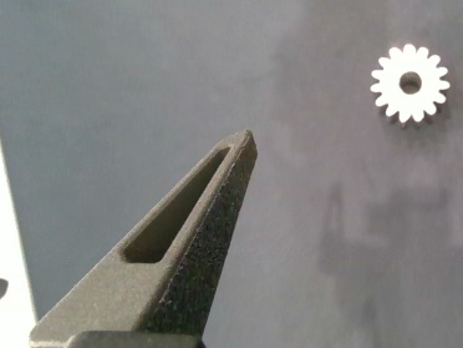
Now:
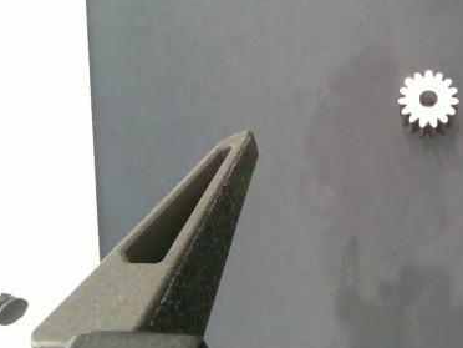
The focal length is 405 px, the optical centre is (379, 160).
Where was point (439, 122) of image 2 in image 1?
[426, 114]
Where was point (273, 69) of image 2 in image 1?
[210, 46]
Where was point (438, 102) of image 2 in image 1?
[423, 88]
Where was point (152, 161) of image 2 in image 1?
[72, 173]
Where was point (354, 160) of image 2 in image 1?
[321, 160]
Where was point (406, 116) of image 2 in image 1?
[382, 108]
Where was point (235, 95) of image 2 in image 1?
[166, 83]
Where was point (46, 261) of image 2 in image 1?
out of view
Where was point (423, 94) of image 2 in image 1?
[404, 76]
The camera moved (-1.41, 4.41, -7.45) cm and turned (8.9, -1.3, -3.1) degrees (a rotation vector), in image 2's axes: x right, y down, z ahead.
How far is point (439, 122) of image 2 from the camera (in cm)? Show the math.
In image 1: (426, 114)
Lens distortion: small
Corrected for the turn = (426, 114) rotated by (-8.9, 1.3, 3.1) degrees = (436, 180)
Shift in y = 180 - 122 = 58 px
Pixels from centre = 180 - 160 = 20 px
Depth = (focal length × move down - pixels from centre × move ahead) / shift = (405 × 4.41 - 20 × (-7.45)) / 58 = (1786.05 - (-149)) / 58 = 1935.05 / 58 = 33.4 cm
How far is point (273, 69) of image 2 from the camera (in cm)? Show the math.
In image 1: (210, 46)
Lens distortion: small
Corrected for the turn = (210, 46) rotated by (-8.9, 1.3, 3.1) degrees = (230, 104)
Shift in x = 230 - 273 = -43 px
Pixels from centre = 230 - 379 = -149 px
Depth = (focal length × move right - pixels from centre × move ahead) / shift = (405 × (-1.41) - (-149) × (-7.45)) / (-43) = (-571.05 - 1110.05) / (-43) = -1681.1 / (-43) = 39.1 cm
